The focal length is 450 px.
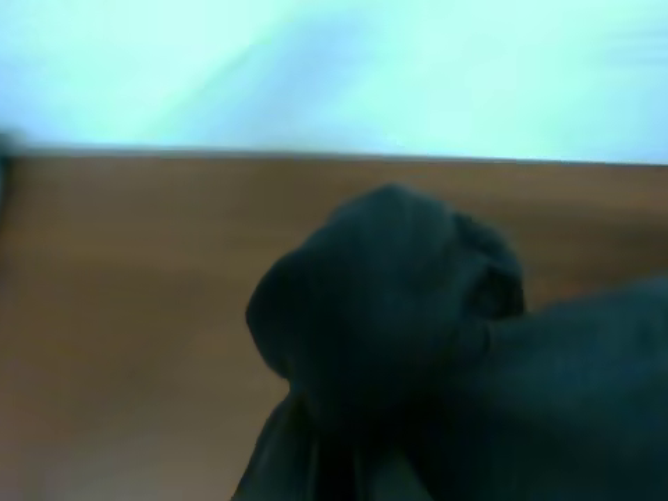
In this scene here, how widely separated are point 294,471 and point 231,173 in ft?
1.55

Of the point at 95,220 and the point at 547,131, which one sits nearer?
the point at 547,131

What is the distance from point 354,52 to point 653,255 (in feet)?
0.95

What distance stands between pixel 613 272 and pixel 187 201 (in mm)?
422

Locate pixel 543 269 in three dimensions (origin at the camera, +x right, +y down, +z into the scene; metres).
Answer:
(0.176, 0.016, 0.378)

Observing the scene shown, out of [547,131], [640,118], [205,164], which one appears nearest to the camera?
[640,118]

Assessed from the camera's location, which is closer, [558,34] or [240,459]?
[558,34]

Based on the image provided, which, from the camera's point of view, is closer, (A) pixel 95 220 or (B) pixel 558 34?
(B) pixel 558 34

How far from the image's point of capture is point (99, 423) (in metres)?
0.41

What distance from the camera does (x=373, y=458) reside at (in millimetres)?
64

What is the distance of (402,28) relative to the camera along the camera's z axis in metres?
0.32

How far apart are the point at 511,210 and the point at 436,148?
0.09 m

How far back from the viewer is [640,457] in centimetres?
26.3

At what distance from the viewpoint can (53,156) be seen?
596 millimetres

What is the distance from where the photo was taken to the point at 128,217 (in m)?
0.52

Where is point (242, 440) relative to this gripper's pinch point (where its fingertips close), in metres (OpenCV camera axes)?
(-0.076, 0.125, 0.282)

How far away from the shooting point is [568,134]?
14.93 inches

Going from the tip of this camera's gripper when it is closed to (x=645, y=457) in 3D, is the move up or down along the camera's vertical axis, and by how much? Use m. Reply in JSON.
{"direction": "down", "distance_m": 0.087}

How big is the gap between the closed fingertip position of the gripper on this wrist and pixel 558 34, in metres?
0.31

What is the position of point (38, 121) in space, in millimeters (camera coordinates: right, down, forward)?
(-364, -159, 551)

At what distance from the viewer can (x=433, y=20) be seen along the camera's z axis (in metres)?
0.31

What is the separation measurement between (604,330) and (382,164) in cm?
25.4

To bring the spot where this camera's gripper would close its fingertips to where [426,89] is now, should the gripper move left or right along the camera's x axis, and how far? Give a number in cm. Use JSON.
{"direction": "right", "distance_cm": 7.6}

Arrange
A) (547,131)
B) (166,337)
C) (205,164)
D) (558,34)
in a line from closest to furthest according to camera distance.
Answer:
(558,34)
(547,131)
(166,337)
(205,164)

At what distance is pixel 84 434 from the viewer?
414 mm

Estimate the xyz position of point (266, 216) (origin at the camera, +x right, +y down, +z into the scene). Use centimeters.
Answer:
(-7.0, -3.5, 47.0)

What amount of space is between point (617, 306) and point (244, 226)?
33.7 cm
